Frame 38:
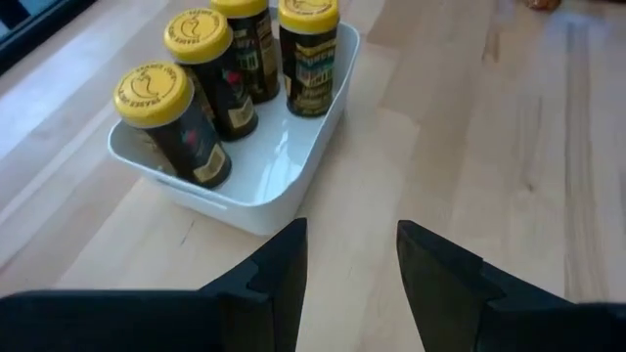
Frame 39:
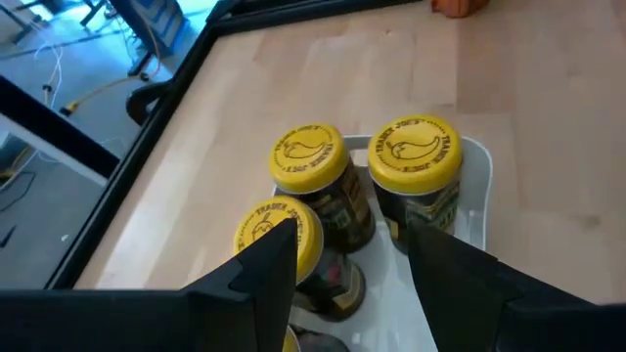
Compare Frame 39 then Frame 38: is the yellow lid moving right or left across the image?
left
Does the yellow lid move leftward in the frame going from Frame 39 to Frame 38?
yes
